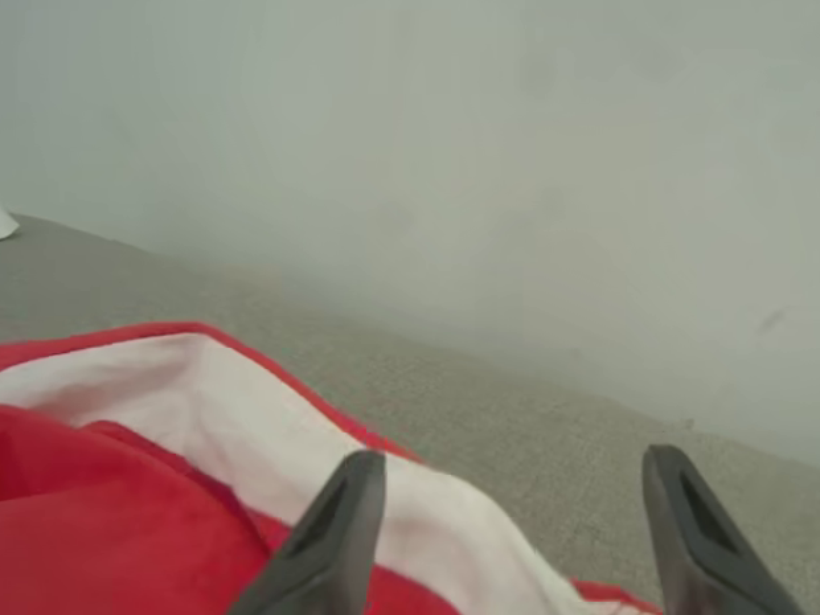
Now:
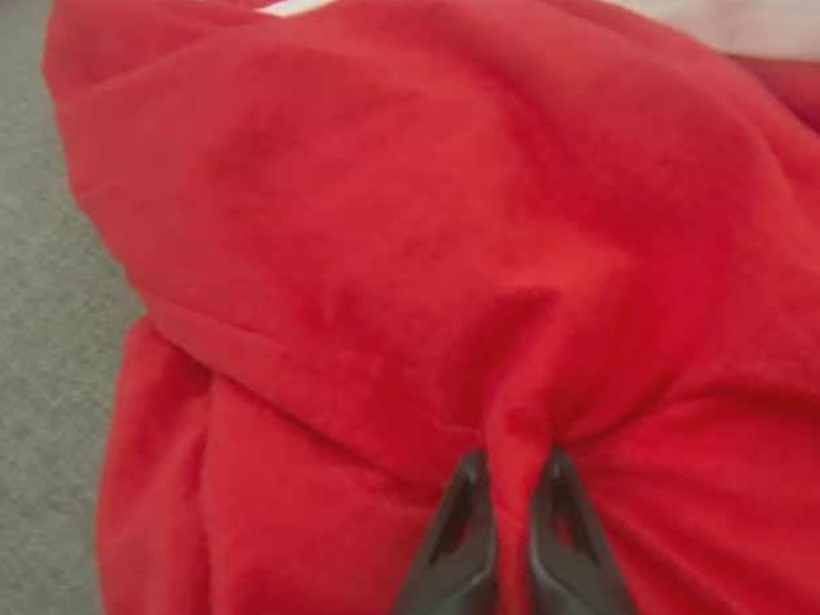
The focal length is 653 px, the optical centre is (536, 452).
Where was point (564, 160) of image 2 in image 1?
out of view
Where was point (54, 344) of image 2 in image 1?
out of view
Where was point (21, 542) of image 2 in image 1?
out of view
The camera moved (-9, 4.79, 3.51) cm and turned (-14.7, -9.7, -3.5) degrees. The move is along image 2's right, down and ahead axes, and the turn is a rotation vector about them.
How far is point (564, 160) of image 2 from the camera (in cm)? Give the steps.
In image 1: out of view, so can't triangulate
Depth by eye ≈ 9.8 cm
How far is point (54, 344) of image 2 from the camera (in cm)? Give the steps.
In image 1: out of view, so can't triangulate
Depth by eye ≈ 12.8 cm
